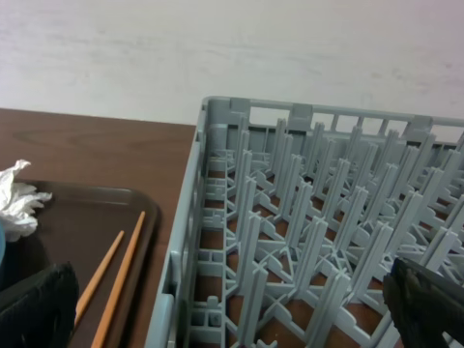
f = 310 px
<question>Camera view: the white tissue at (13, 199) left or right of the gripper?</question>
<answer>left</answer>
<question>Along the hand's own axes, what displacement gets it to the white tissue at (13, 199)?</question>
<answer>left: 22.8 cm; down: 9.2 cm; forward: 21.5 cm</answer>
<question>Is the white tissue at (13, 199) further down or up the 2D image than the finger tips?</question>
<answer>up</answer>
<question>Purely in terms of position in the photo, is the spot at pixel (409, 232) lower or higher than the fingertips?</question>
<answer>higher</answer>
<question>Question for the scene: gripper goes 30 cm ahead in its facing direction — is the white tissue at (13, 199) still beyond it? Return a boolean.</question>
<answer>false</answer>
